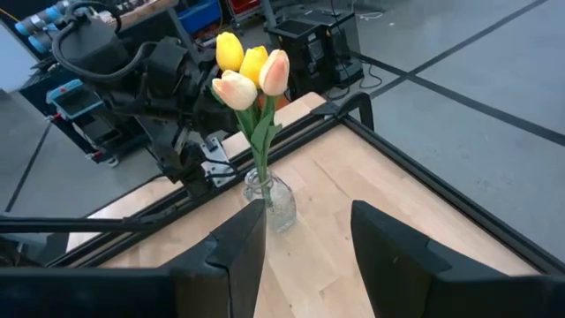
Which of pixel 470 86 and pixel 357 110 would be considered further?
pixel 470 86

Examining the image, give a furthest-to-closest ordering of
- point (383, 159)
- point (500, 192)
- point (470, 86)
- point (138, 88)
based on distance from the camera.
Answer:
point (470, 86) > point (500, 192) > point (383, 159) > point (138, 88)

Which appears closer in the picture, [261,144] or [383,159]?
[261,144]

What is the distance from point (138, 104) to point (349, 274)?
1.263 ft

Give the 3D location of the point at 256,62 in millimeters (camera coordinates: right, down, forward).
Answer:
(-30, -108, 313)

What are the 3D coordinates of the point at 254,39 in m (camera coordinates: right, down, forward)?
(-0.381, -1.603, 3.760)

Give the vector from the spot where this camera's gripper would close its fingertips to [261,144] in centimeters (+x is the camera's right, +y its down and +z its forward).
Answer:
(-3.9, -3.9, 25.8)

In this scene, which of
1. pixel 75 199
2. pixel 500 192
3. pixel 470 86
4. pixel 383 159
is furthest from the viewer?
pixel 75 199

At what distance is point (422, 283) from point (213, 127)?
0.362 meters

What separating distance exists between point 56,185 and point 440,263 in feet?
11.023

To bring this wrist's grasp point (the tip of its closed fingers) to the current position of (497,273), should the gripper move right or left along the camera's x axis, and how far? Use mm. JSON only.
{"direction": "right", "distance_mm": 34}

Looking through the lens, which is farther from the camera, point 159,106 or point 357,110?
point 357,110

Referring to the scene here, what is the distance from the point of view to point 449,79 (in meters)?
2.060

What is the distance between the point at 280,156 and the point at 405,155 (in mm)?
270

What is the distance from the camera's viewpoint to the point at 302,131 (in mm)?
693

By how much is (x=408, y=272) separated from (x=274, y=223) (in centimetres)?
43.1

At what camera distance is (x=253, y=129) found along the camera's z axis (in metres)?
0.351

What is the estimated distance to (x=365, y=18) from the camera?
10.782 feet

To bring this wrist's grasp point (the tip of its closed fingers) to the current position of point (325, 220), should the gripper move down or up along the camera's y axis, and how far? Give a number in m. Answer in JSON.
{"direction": "down", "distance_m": 0.089}

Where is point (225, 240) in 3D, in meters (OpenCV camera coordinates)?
(-0.014, 0.020, 0.069)

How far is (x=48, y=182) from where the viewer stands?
2.741 metres

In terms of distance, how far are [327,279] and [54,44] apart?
1.524 feet

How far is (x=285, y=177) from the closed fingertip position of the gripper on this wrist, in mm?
510

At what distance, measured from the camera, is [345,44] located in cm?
220.5

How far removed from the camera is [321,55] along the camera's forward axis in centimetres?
219.3

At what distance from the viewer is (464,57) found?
2191 mm

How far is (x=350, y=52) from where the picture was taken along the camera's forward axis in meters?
2.291
